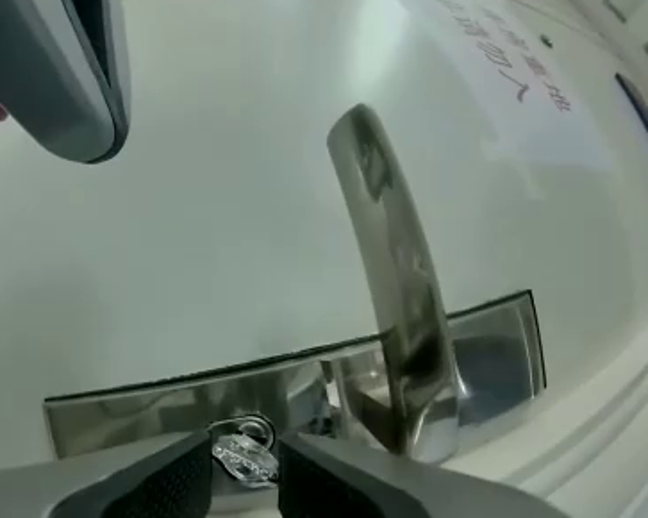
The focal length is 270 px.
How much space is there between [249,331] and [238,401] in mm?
37

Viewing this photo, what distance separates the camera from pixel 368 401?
11.7cm

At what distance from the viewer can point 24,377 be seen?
0.305ft

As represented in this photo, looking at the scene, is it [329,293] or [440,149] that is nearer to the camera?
[329,293]

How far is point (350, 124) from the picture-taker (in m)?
0.10

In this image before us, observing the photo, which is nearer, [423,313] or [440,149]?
[423,313]

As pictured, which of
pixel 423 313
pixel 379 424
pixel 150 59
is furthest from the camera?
pixel 150 59

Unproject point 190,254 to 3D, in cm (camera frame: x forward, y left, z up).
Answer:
(14.0, 7.5, 0.4)

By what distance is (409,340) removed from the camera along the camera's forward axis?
0.08m

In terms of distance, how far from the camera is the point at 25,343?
0.10 metres

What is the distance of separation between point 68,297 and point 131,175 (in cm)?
9.0

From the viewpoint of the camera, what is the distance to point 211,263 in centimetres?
14.1

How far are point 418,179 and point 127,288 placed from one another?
0.638 ft

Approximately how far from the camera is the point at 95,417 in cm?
9.8

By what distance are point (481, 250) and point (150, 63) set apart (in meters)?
0.29

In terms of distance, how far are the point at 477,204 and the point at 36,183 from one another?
321mm

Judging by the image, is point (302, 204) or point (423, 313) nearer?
point (423, 313)

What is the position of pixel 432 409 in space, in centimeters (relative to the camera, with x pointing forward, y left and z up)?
(7.8, -3.6, -4.5)

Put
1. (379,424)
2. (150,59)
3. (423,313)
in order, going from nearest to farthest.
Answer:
(423,313), (379,424), (150,59)

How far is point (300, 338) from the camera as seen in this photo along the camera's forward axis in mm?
139

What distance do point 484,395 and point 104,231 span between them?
252mm

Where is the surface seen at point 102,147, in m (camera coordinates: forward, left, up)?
(0.069, 0.071, 0.042)

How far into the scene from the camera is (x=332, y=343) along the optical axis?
0.14 m
